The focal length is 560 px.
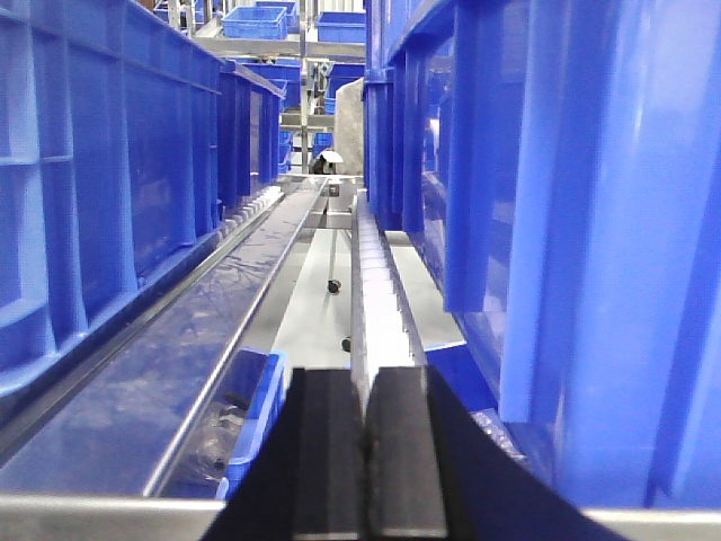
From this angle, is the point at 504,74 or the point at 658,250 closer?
the point at 658,250

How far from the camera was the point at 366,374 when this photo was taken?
11.52 inches

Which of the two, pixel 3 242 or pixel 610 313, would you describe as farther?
pixel 3 242

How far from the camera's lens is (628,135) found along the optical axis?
0.464 ft

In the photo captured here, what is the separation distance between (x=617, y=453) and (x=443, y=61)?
25.7 centimetres

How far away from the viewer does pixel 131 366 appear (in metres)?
0.21

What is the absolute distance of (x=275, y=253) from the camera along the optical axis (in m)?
0.39

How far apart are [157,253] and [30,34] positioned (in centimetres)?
20.1

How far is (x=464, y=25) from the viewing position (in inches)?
9.43

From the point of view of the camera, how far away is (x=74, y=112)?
0.25 meters

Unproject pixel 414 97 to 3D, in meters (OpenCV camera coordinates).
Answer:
(0.045, -0.126, 0.438)

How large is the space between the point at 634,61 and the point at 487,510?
117mm

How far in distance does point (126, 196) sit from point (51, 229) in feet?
0.24

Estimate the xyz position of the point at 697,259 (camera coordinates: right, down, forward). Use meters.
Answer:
(0.095, 0.001, 0.154)

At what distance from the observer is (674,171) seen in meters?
0.15

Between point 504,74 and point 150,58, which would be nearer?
point 504,74

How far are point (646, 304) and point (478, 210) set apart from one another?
0.11 meters

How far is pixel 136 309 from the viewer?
0.34 metres

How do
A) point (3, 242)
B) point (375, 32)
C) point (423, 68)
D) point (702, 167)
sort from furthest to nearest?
point (375, 32) → point (423, 68) → point (3, 242) → point (702, 167)

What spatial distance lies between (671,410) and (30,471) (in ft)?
0.69

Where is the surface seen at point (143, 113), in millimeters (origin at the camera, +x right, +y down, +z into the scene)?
(-130, -87, 337)

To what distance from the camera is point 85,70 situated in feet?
0.83

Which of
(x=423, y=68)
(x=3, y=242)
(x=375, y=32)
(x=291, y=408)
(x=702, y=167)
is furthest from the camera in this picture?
(x=375, y=32)
